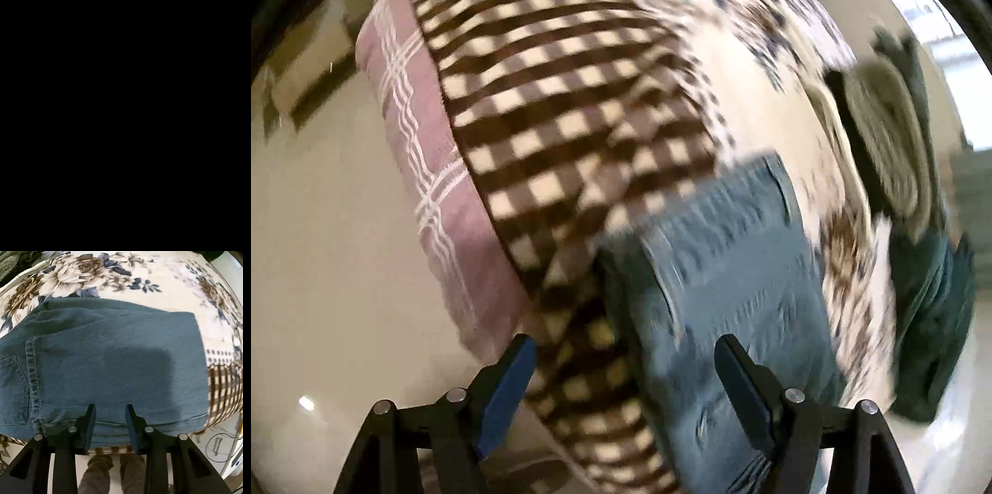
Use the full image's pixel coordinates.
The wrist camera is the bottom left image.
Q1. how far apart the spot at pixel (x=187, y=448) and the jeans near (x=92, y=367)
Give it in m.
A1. I'd say 0.172 m.

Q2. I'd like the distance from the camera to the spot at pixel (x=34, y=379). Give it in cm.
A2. 17.2 cm from the camera.

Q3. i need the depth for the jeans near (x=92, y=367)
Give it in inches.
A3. 7.3 in from the camera.

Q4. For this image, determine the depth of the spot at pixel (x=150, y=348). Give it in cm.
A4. 19.5 cm from the camera.

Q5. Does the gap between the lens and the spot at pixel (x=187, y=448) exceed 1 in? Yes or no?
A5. yes

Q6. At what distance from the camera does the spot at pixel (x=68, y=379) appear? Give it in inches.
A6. 7.1 in, roughly.

